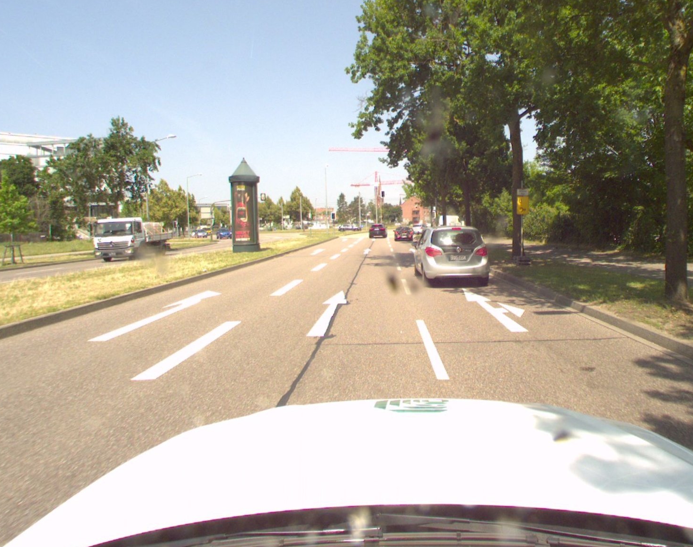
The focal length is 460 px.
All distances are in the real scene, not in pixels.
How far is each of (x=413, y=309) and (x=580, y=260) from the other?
10.9m

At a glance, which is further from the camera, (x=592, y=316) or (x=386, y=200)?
(x=386, y=200)

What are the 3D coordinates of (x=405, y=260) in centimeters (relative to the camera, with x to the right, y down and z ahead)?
(280, -61, 2103)

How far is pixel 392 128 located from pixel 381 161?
5.87 feet

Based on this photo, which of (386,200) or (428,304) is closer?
(428,304)

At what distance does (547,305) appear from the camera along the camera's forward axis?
8.55 meters

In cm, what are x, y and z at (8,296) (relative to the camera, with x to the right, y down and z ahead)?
(-670, 39, 1031)

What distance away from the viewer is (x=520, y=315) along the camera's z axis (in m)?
7.64

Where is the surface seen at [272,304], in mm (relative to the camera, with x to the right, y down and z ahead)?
(-1426, 591, 9631)

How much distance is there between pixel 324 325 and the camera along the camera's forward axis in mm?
7431

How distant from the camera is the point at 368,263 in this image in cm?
1960

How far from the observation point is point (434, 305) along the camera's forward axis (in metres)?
8.88

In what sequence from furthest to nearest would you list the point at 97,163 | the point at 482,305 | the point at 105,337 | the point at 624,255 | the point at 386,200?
the point at 386,200 → the point at 97,163 → the point at 624,255 → the point at 482,305 → the point at 105,337

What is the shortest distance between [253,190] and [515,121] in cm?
1603

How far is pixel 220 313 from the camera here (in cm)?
891

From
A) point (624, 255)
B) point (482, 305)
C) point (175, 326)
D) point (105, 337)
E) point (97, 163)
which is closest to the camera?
point (105, 337)

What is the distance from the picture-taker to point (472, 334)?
6.53 m

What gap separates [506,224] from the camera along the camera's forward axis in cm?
3585

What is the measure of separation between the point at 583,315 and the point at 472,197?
22.2m

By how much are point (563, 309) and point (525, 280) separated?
3.33 metres

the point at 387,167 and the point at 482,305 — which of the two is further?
the point at 387,167

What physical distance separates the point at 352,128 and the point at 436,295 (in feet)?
39.7

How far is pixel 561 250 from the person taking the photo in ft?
69.8
